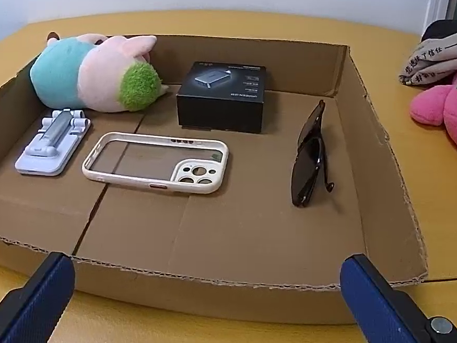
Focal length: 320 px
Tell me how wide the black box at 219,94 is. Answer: 3.9 inches
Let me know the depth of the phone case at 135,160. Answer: 13.7 inches
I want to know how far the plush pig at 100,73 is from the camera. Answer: 14.2 inches
